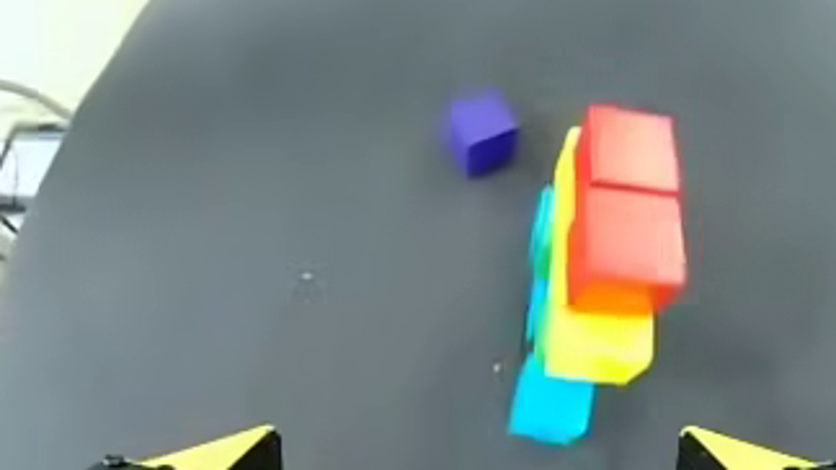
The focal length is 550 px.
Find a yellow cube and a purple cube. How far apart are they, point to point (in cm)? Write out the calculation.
Yellow cube: pixel (594, 347), depth: about 16.9 cm
Purple cube: pixel (478, 120), depth: about 28.2 cm
Gap in the image plane: about 10.6 cm
Depth gap = 28.2 - 16.9 = 11.3 cm
Distance = sqrt(gap in the image plane^2 + depth gap^2) = sqrt(10.6^2 + 11.3^2) = 15.5 cm
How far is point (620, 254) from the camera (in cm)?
15.0
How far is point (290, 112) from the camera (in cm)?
31.1
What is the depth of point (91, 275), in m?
0.253
